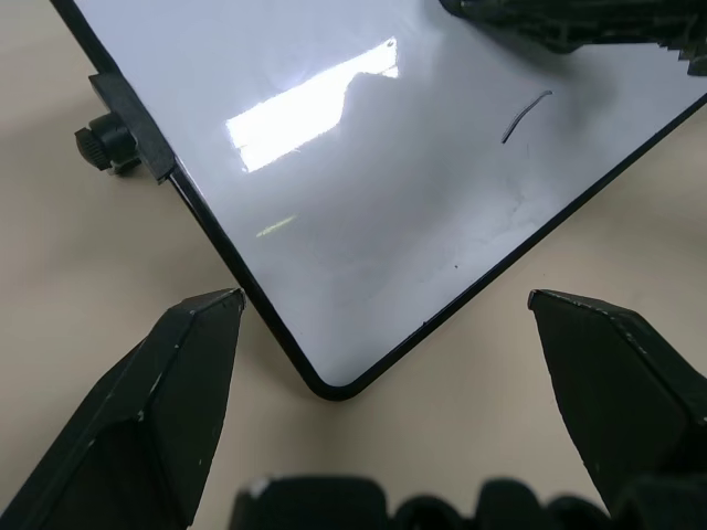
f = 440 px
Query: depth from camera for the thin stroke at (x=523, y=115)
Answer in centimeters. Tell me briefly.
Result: Depth: 18.1 cm.
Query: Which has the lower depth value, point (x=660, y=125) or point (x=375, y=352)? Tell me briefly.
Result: Point (x=375, y=352) is nearer.
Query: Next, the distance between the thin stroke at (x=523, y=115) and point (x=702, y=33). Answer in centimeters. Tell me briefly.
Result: The distance is about 6.1 cm.
